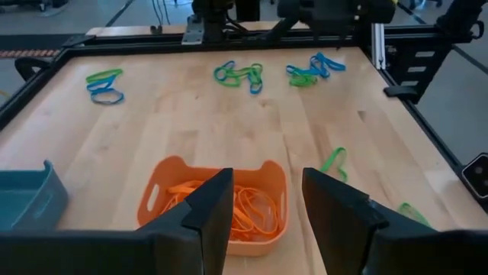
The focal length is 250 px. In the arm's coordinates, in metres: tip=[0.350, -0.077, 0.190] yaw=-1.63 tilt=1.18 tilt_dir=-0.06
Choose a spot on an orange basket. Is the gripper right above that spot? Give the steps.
Orange basket: at (173, 173)
Spot straight below the gripper: below the image
Error right in the image ≈ -0.103 m
Error up in the image ≈ 0.134 m
Image right, in the arm's axes = (cos(yaw), sin(yaw)) = (cos(-1.63), sin(-1.63)) = (-0.059, -0.998)
Image up, in the arm's axes = (-sin(yaw), cos(yaw)) = (0.998, -0.059)
Move = error right × image right + error up × image up = -0.103 × (-0.059, -0.998) + 0.134 × (0.998, -0.059) = (0.140, 0.095) m
Goal = tip + move = (0.350, -0.077) + (0.140, 0.095) = (0.490, 0.018) m
Length of the move = √(0.140² + 0.095²) = 0.169 m
Lined up (within 0.02 m)? 0.169 ≥ 0.02, so no
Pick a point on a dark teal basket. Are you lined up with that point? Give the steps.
Dark teal basket: at (29, 207)
Spot straight below the gripper: below the image
Error right in the image ≈ -0.240 m
Error up in the image ≈ 0.074 m
Image right, in the arm's axes = (cos(yaw), sin(yaw)) = (cos(-1.63), sin(-1.63)) = (-0.059, -0.998)
Image up, in the arm's axes = (-sin(yaw), cos(yaw)) = (0.998, -0.059)
Move = error right × image right + error up × image up = -0.240 × (-0.059, -0.998) + 0.074 × (0.998, -0.059) = (0.088, 0.235) m
Goal = tip + move = (0.350, -0.077) + (0.088, 0.235) = (0.438, 0.158) m
Length of the move = √(0.088² + 0.235²) = 0.251 m
Lined up (within 0.02 m)? 0.251 ≥ 0.02, so no
